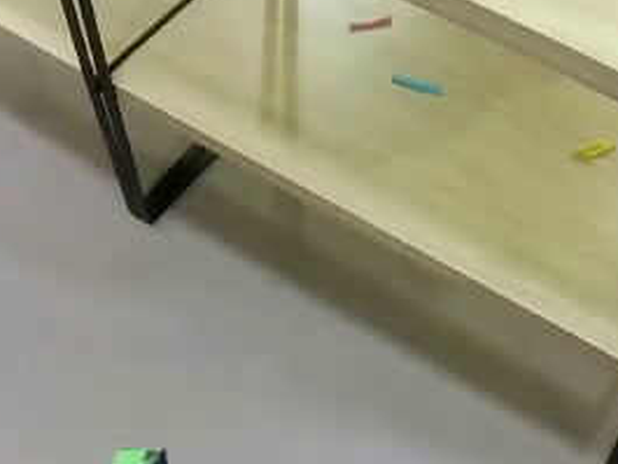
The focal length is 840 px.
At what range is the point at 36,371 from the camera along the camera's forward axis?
0.594 metres

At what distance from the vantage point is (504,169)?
1.586ft

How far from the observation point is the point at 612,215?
464mm

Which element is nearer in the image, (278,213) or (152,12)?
(152,12)

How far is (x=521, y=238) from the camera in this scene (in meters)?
0.457

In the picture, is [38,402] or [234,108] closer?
[234,108]

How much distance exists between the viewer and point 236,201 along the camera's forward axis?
67.0cm

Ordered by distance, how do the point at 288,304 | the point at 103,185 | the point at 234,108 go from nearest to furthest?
the point at 234,108
the point at 288,304
the point at 103,185

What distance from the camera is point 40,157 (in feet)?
2.290

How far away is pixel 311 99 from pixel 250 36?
69 millimetres

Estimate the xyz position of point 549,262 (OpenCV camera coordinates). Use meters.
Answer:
(0.131, 0.017, 0.449)

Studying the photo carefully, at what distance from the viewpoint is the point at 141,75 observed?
52.9 centimetres

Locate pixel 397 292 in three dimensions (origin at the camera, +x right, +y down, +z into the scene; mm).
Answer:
(65, 45, 623)

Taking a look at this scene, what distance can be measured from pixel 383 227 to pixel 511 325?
0.192 metres

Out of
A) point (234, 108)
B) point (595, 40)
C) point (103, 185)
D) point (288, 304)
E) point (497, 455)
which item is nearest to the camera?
point (595, 40)

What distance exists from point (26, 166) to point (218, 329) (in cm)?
23.1

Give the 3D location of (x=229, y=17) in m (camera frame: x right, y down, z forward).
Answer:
(-0.055, -0.144, 0.557)

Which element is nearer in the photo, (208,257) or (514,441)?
(514,441)

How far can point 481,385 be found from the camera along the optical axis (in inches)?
22.96

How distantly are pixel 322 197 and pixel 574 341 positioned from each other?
16.1 cm

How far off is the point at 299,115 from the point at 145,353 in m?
0.215

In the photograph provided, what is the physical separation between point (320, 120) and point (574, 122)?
0.157 meters

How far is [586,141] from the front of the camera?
1.618 ft
